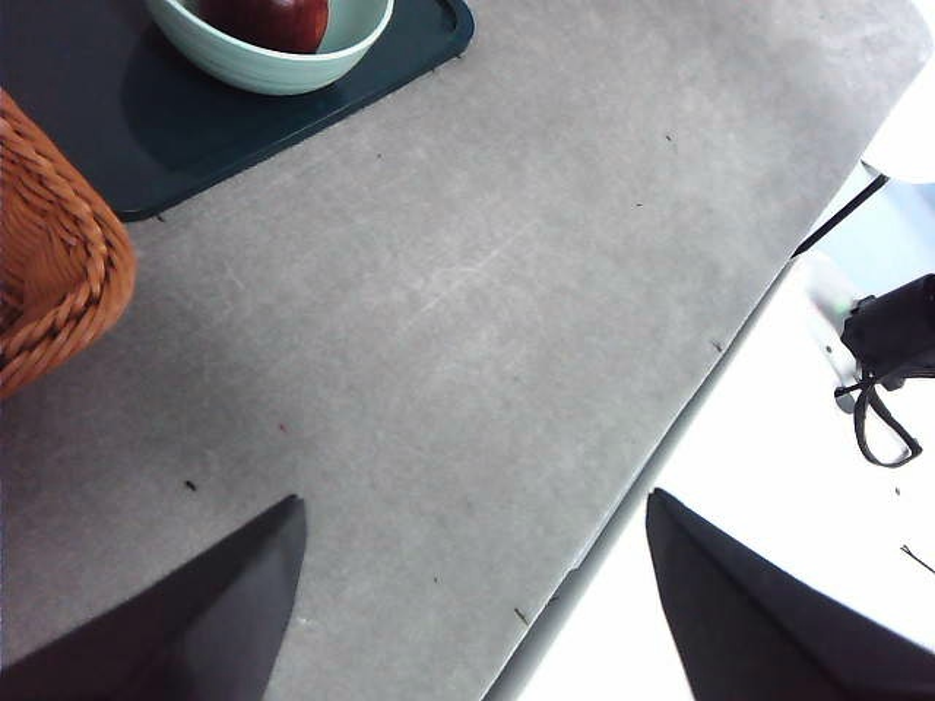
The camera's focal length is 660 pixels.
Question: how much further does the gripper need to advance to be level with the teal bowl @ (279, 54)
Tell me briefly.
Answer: Close to 0.215 meters.

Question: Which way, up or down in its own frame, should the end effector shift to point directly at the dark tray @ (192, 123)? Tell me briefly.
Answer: Go up.

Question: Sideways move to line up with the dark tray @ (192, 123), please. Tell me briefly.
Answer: 0.139 meters to the left, roughly.

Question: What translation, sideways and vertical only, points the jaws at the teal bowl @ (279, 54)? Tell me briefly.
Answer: Just 0.088 meters to the left and 0.091 meters up.

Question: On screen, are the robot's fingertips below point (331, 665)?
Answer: No.

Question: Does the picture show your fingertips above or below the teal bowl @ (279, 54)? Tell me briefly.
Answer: The fingertips appear below the teal bowl @ (279, 54) in the picture.

